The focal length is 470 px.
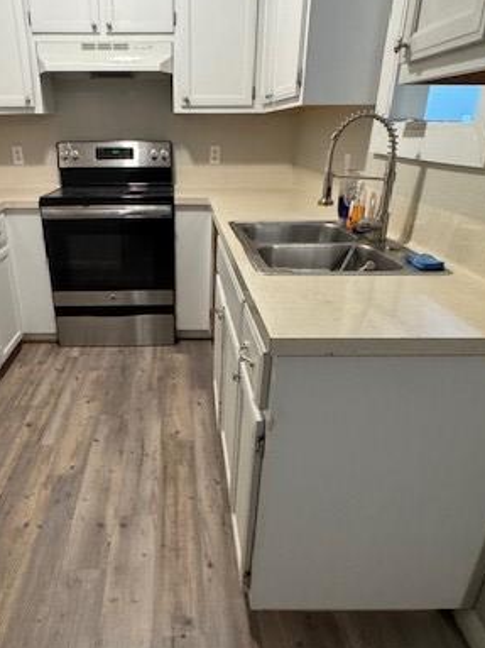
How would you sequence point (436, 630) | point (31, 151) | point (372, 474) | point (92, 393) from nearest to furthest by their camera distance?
1. point (372, 474)
2. point (436, 630)
3. point (92, 393)
4. point (31, 151)

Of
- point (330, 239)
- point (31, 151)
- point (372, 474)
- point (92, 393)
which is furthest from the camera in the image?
point (31, 151)

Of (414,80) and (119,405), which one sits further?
(119,405)

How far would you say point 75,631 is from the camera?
121 cm

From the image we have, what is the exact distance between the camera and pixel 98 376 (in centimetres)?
260

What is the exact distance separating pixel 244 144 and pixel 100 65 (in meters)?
1.07

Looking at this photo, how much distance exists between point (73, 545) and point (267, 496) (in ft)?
2.66

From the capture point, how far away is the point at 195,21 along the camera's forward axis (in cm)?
276

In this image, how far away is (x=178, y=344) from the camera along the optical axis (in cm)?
307

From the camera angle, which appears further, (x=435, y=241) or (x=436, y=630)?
(x=435, y=241)

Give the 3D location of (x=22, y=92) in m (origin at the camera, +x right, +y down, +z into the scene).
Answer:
(-1.31, -1.35, 2.71)

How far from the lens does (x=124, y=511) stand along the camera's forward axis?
1.64 metres

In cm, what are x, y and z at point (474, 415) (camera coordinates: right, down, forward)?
(50, 21, 108)

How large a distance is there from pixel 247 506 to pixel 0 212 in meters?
2.25

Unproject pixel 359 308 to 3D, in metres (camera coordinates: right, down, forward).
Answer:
(0.26, -0.03, 1.13)

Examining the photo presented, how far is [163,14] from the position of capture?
8.93 ft

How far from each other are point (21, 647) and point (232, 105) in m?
2.87

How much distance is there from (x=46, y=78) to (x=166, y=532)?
8.95 feet

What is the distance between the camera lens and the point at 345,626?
4.38 feet

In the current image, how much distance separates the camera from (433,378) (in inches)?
40.9

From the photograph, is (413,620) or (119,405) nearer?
(413,620)

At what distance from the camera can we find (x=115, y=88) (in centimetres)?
310

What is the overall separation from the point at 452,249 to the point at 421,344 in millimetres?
677
